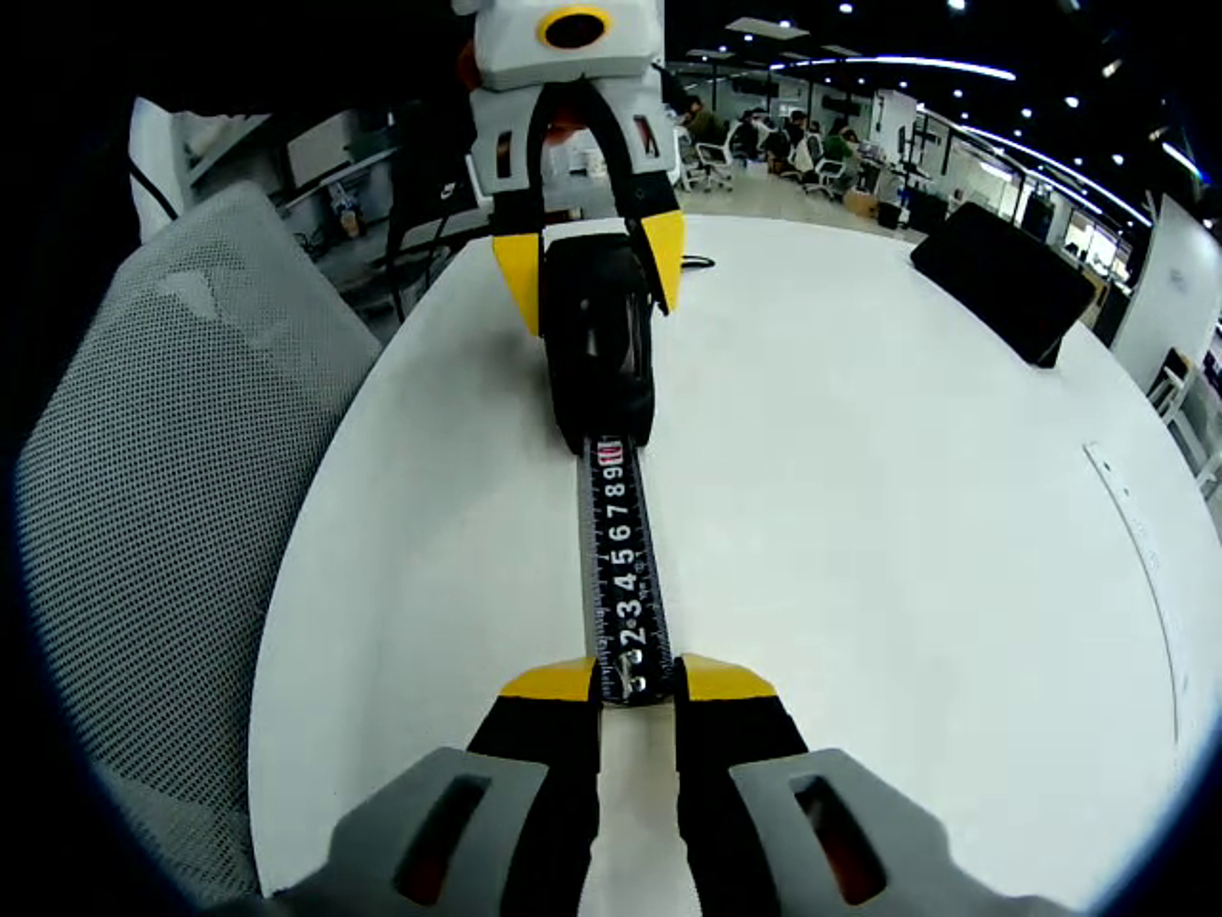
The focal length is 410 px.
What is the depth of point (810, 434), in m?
0.192
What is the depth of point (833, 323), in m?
0.266
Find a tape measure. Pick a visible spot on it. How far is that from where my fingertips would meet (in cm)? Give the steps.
Where the fingertips would meet: pixel (638, 652), depth ~ 12.5 cm
Tape measure: pixel (631, 619), depth ~ 12.6 cm
Forward = object depth - fingertip depth = 12.6 - 12.5 = 0.1 cm
Right of the fingertips ~ -0.3 cm
Down from the fingertips ~ -1.2 cm
Distance = sqrt(forward**2 + right**2 + down**2) = sqrt(0.1**2 + (-0.3)**2 + (-1.2)**2) = 1.2 cm
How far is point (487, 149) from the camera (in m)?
0.131
